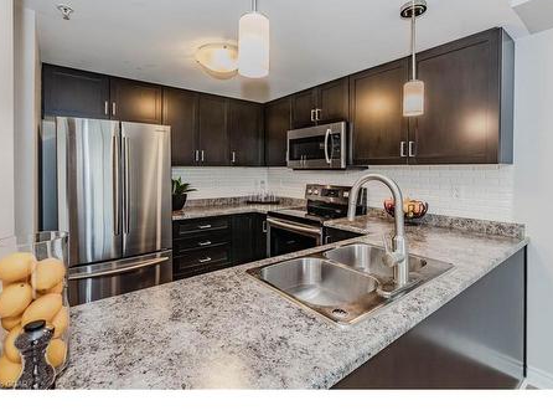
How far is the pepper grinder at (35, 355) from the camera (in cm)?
59.1
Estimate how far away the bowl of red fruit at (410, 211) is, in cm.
244.5
